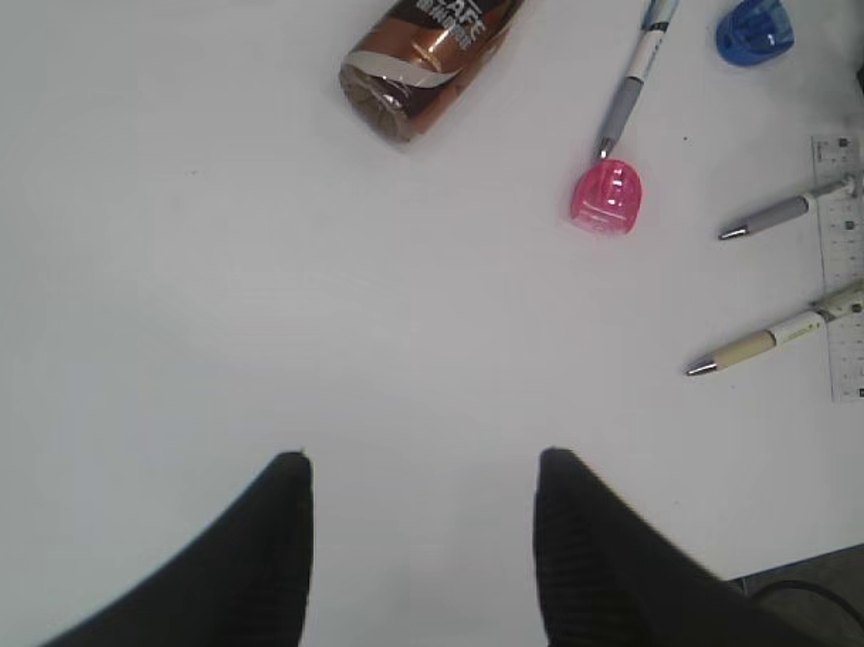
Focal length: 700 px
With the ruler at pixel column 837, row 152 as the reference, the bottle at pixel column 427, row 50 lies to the left in the picture.
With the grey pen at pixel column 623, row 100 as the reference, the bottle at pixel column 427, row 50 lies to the left in the picture.
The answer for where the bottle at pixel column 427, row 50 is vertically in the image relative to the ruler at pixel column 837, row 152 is up.
